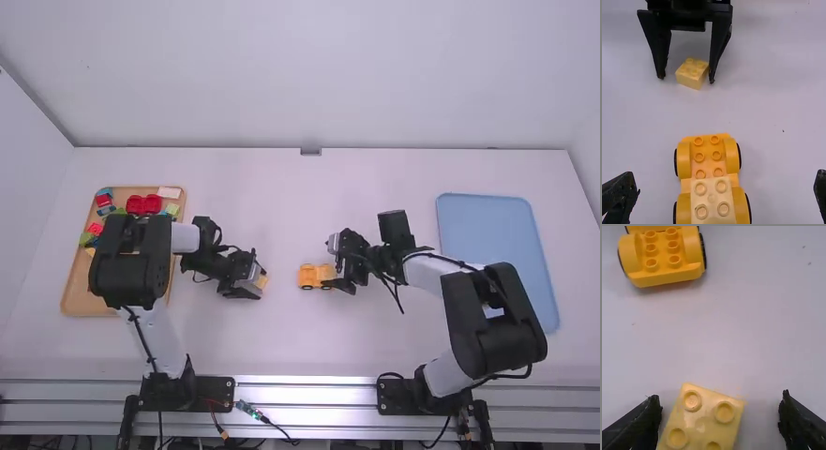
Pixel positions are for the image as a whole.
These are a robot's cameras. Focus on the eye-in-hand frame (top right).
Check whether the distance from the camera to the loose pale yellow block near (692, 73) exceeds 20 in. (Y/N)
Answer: N
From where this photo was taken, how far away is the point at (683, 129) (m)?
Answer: 0.211 m
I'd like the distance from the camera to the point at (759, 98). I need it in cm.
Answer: 23.8 cm
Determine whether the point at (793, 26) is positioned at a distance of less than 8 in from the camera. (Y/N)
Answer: N
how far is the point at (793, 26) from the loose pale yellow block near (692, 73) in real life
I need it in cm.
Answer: 23.5 cm
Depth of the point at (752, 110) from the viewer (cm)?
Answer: 22.8 cm
